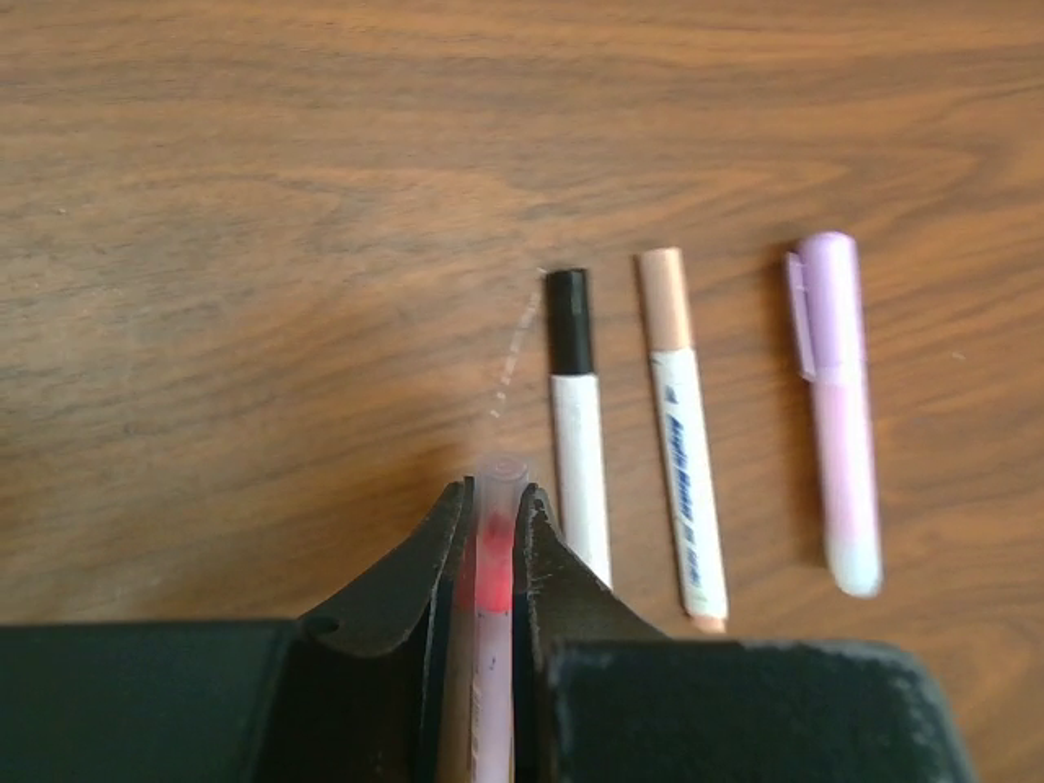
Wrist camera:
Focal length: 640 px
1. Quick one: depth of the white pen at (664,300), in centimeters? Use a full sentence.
Measured from the camera, the white pen at (664,300) is 18.9 centimeters away.
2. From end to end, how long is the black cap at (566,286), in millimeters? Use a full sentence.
The true length of the black cap at (566,286), not its pixel size, is 29 millimeters.
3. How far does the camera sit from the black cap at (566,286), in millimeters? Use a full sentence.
Relative to the camera, the black cap at (566,286) sits at a depth of 180 millimeters.
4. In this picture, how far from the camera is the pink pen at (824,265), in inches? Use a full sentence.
The camera is separated from the pink pen at (824,265) by 7.5 inches.
